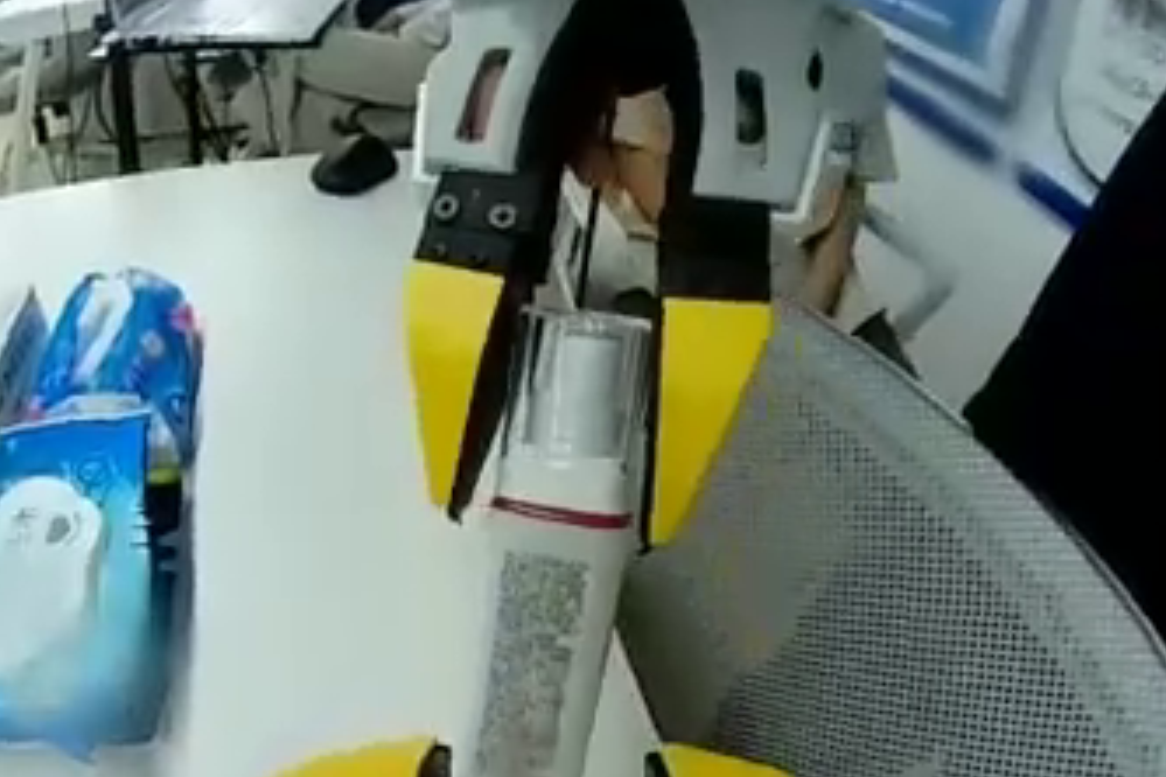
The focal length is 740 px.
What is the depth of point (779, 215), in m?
0.139
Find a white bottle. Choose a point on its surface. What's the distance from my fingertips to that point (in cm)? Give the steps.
Where the fingertips would meet: at (534, 692), depth ≈ 12.4 cm
White bottle: at (565, 509), depth ≈ 14.2 cm
Ahead = object depth - fingertip depth = 14.2 - 12.4 = 1.8 cm
Right of the fingertips ≈ 0.6 cm
Down from the fingertips ≈ -3.1 cm
Straight-line distance = sqrt(ahead^2 + right^2 + down^2) = sqrt(1.8^2 + 0.6^2 + (-3.1)^2) = 3.6 cm
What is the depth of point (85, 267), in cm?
50.8
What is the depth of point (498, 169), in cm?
14.6
